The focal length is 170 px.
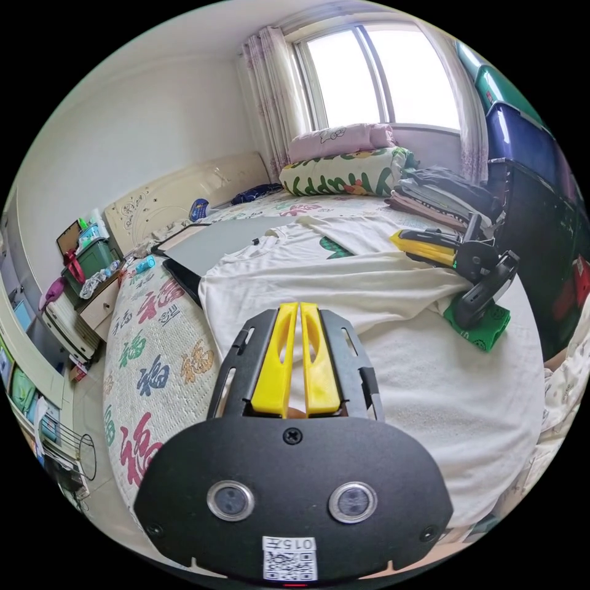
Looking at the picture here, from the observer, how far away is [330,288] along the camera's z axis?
21.18 inches

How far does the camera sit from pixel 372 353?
0.35 metres

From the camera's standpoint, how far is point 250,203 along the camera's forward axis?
273.2cm

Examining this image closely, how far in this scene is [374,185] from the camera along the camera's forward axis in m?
1.58

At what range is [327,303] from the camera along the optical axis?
0.49m

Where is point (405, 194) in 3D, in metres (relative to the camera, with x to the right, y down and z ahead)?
(0.882, -0.861, 1.076)

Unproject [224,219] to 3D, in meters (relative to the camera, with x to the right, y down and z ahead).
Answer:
(-1.021, -1.140, 2.134)

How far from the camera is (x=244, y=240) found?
110.7cm

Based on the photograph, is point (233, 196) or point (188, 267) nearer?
point (188, 267)

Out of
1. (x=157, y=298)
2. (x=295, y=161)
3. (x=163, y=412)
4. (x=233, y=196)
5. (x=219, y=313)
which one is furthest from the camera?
(x=233, y=196)

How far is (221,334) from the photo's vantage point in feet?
1.59

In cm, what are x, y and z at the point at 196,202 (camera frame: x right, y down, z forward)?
(-214.2, -207.5, 293.1)

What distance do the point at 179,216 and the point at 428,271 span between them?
13.174 ft

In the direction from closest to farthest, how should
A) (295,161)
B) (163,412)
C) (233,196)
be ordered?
1. (163,412)
2. (295,161)
3. (233,196)

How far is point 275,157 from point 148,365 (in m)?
4.50

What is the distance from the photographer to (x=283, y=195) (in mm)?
2788

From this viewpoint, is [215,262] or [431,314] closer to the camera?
[431,314]

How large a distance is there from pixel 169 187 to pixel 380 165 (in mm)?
3748

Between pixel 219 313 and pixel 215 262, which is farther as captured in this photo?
pixel 215 262

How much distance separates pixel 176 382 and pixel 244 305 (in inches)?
13.15

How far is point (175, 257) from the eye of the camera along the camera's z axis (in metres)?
1.31

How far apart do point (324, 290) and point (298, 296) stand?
0.271 feet

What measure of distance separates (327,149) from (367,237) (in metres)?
2.09
